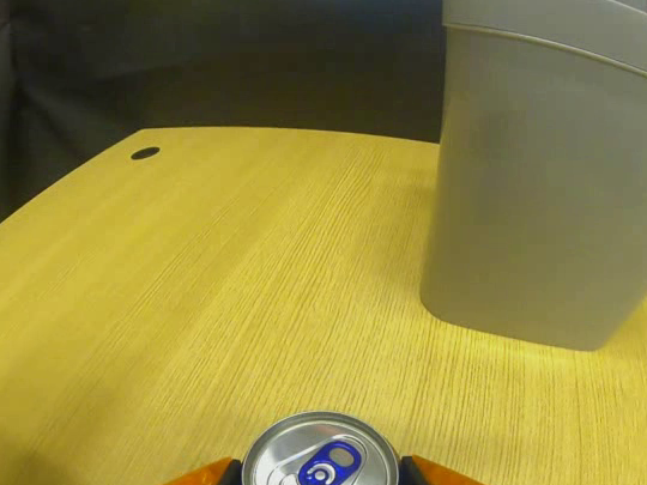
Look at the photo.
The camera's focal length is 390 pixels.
Check: the surface at [460, 394] nearer than 4 inches to camera? Yes or no?
Answer:
no
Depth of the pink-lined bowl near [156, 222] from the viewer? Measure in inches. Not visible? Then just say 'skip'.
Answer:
skip
please estimate depth for the grey bin near [567, 173]
Measure in inches. Not visible? Then just say 'skip'.
Answer:
7.1 inches
Where in the image can you see the pop can? Not visible? Then just say 'skip'.
Answer:
[321, 480]
Is a desk visible? Yes or no?
Answer:
yes
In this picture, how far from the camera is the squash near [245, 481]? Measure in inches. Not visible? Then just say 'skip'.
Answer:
skip
Under 50 inches from the camera, the surface at [314, 48]? Yes or no?
Answer:
yes
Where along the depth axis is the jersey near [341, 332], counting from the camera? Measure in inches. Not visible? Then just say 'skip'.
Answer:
skip
